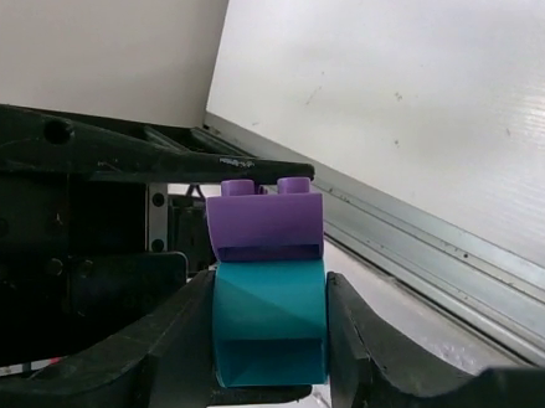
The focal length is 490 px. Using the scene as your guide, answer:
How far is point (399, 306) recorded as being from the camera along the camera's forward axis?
398 millimetres

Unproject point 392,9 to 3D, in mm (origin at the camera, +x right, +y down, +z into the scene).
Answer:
(108, -175, 437)

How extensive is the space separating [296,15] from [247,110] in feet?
0.448

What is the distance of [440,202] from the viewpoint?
0.378 metres

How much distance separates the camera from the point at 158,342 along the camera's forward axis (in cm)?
9.0

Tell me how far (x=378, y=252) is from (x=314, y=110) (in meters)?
0.174

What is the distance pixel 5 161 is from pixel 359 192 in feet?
1.147

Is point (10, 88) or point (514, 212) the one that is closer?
point (514, 212)

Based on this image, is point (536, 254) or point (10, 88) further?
point (10, 88)

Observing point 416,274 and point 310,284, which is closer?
point 310,284

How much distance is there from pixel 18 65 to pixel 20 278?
60.5cm

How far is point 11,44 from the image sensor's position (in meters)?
0.662

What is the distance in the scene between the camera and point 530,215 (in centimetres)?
31.6

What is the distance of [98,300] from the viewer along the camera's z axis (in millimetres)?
186

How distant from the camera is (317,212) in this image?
0.434 ft

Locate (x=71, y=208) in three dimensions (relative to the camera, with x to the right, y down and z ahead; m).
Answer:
(-0.076, 0.002, 0.187)

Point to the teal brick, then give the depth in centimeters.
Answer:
(270, 325), 12.8 centimeters

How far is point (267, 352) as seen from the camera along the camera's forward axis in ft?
0.428
